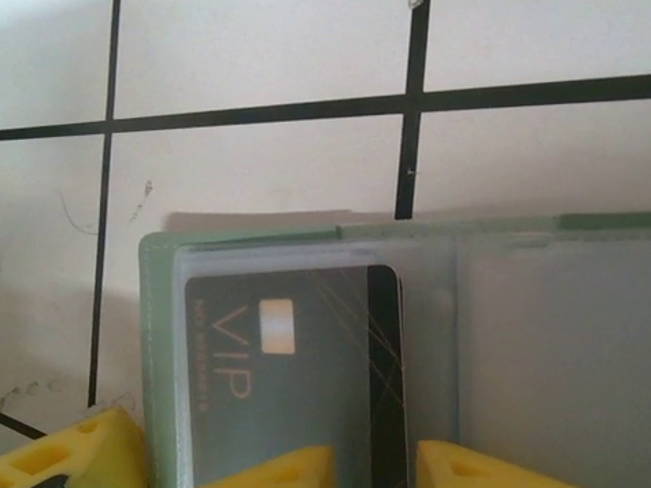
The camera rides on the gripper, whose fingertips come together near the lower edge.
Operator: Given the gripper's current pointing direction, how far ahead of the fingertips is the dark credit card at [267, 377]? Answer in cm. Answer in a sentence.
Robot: In the gripper's forward direction, the gap from the tips to the dark credit card at [267, 377] measures 2.8 cm.
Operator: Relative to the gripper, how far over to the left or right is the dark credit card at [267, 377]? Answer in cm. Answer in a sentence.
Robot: The TCP must translate sideways to align with the dark credit card at [267, 377], by 2.3 cm to the left.
